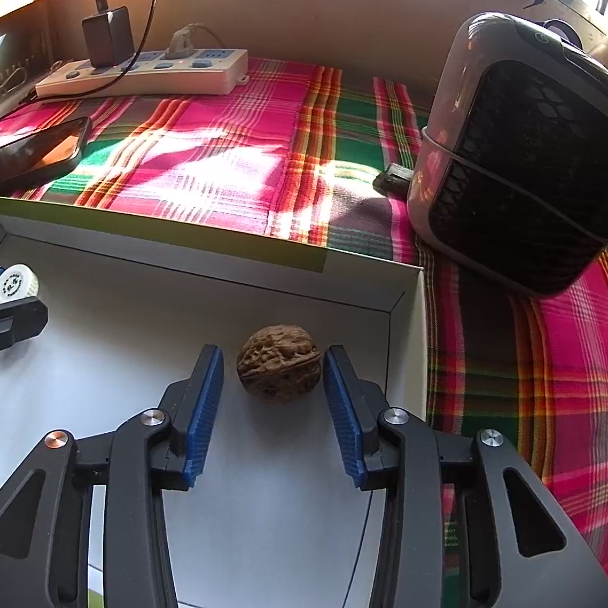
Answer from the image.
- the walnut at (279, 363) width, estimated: 30 millimetres
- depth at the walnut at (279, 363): 107 millimetres
